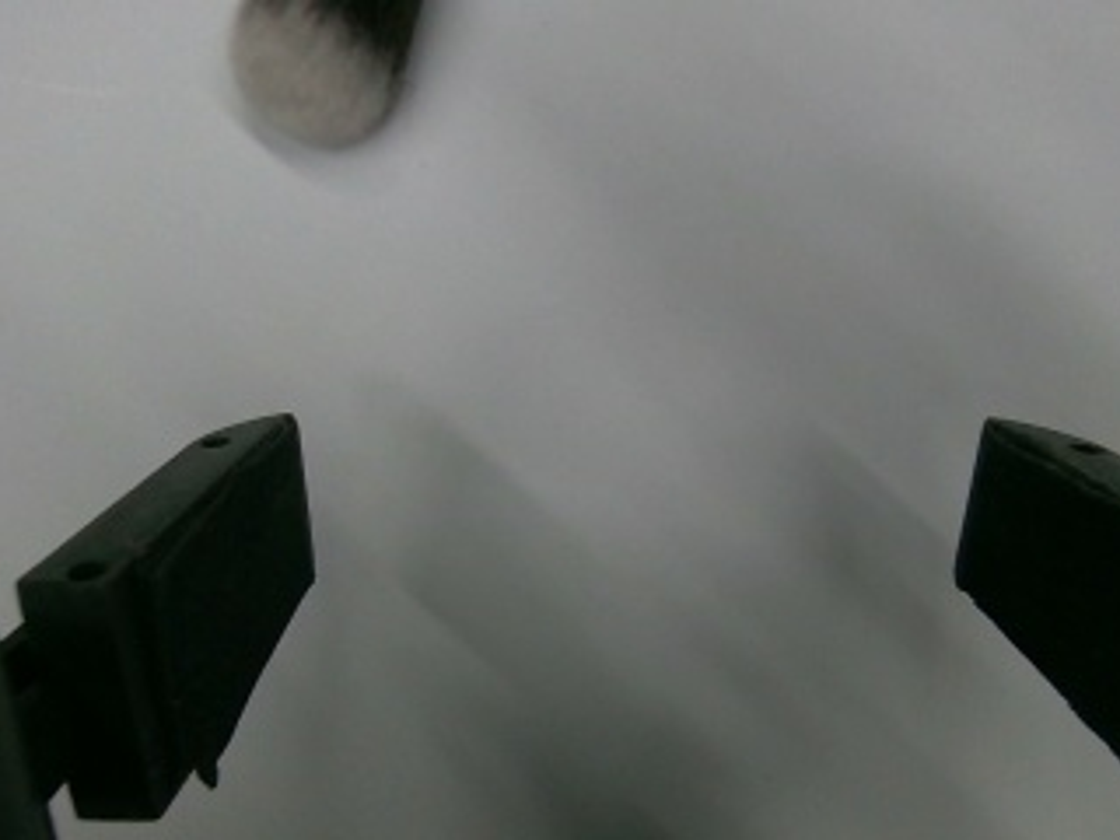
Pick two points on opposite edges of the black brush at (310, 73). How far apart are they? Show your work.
Actual size ≈ 2.3 cm
Edge pixels: (236, 73), (400, 73)
Apparent size = 400 - 236 = 164 px
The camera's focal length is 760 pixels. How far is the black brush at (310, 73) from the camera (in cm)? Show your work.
Distance from the camera = focal length * actual size / apparent size = 760 * 2.3 / 164 = 10.7 cm
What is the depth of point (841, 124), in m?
0.116
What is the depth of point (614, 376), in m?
0.118
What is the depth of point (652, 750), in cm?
11.8
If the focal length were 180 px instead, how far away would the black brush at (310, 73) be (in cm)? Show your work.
Distance from the camera = focal length * actual size / apparent size = 180 * 2.3 / 164 = 2.5 cm
